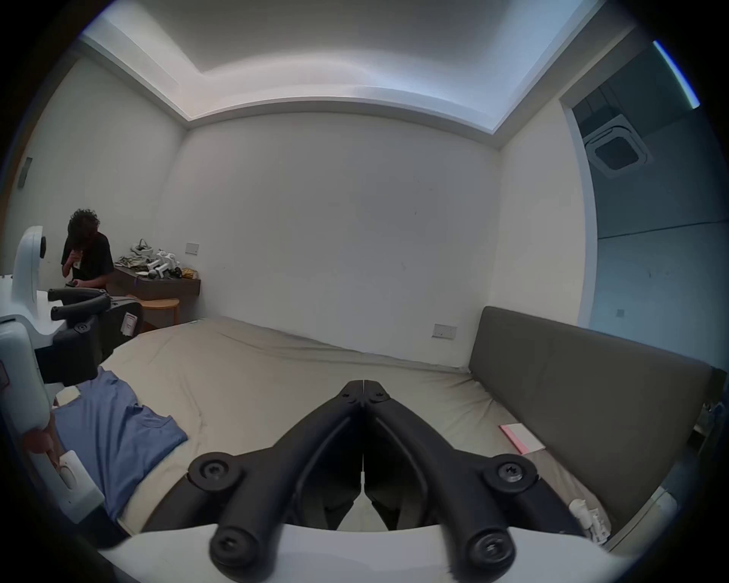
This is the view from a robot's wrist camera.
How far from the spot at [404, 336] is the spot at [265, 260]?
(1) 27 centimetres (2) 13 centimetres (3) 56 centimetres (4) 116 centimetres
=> 4
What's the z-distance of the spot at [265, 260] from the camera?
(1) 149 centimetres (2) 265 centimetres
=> 1
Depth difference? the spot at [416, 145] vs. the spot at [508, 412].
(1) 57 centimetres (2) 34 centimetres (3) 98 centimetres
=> 1
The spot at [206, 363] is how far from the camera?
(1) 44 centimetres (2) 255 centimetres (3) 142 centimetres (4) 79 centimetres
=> 4
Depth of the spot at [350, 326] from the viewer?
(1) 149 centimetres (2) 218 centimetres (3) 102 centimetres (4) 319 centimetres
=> 1
